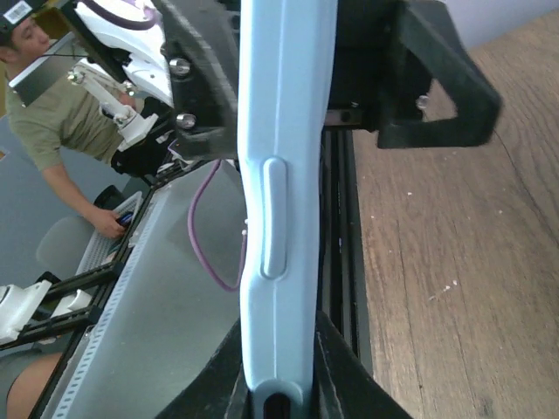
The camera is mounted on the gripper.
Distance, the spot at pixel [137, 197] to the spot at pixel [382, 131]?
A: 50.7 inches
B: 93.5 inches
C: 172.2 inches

A

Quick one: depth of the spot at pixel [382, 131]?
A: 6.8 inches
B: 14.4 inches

A

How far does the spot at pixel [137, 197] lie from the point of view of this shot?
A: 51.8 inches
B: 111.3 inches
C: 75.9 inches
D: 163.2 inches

A

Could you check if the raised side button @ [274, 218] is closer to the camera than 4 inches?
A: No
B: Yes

B

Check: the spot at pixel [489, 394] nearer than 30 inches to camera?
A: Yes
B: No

A

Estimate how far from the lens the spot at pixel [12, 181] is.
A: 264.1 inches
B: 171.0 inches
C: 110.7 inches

C

